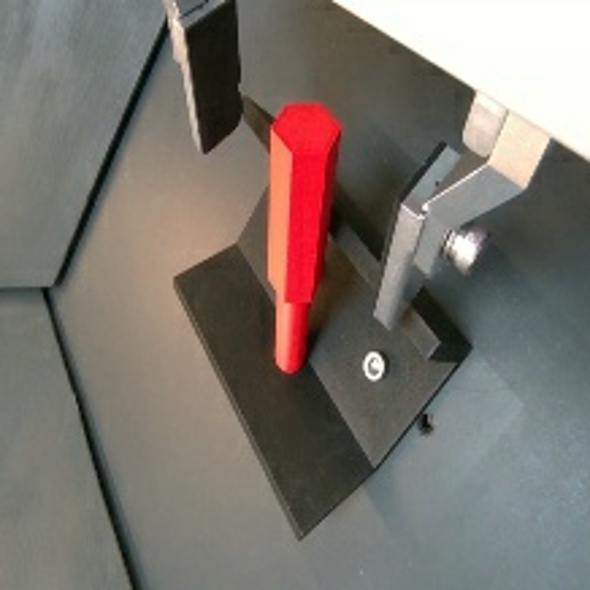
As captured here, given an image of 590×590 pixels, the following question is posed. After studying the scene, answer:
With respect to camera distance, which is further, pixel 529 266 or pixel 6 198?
pixel 6 198

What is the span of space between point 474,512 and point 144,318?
0.22 meters

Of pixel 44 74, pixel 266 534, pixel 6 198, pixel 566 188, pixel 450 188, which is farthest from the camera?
pixel 6 198

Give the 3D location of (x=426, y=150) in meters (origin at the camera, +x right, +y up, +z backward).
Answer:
(0.059, 0.049, -0.192)

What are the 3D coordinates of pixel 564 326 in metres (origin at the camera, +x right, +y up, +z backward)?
(0.099, -0.009, -0.159)

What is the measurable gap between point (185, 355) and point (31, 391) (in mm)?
156

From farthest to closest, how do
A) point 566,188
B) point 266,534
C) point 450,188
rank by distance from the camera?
point 266,534
point 566,188
point 450,188

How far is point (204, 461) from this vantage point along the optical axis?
0.25m

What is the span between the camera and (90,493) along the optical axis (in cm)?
29.6

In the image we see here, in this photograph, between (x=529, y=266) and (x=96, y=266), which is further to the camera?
(x=96, y=266)

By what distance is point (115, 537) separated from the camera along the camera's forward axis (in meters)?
0.29

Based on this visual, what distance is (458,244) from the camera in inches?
4.12

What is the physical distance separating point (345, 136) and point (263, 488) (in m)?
0.15

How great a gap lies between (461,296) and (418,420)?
0.04 m

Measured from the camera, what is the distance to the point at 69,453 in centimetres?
30.8

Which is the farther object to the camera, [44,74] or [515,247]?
[44,74]

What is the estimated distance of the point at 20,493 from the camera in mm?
292

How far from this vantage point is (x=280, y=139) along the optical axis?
13.0cm

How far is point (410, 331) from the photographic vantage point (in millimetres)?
142

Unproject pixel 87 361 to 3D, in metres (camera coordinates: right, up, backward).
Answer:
(-0.167, -0.040, -0.332)

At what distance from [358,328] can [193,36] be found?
0.378 ft

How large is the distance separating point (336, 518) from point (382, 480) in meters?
0.03

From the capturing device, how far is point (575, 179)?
16.1cm
